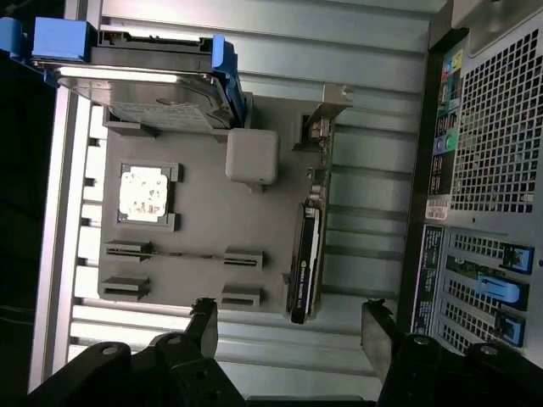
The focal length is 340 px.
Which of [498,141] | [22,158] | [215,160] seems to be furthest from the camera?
[22,158]

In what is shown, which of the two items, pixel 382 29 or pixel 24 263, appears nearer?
pixel 382 29

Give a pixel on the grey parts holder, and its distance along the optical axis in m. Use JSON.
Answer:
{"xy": [212, 212], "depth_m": 0.320}

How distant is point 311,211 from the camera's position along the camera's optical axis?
0.824ft

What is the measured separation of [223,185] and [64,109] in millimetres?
175

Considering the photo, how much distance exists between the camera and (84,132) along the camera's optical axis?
326 millimetres

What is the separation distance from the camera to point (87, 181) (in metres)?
0.33

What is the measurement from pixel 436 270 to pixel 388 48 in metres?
0.22

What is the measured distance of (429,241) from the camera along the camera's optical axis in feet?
1.01

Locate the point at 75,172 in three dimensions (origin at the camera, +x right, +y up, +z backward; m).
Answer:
(-0.192, 0.035, -0.326)

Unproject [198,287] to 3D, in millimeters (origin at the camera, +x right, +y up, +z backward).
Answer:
(-69, -77, -322)

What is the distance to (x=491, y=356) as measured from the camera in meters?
0.09

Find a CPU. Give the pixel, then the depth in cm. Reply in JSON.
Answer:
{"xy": [146, 191], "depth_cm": 30.4}

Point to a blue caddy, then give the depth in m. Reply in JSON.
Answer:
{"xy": [144, 84], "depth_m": 0.181}

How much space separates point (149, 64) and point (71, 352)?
0.999 ft

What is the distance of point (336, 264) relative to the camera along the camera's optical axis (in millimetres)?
328

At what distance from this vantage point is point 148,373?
93 mm

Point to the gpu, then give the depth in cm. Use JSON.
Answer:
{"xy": [307, 246], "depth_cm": 24.6}

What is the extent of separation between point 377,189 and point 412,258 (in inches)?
2.84

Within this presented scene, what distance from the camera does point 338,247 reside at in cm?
32.7

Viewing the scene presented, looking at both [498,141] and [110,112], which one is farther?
[110,112]

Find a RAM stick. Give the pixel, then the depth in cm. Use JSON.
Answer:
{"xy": [187, 255], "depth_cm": 31.2}
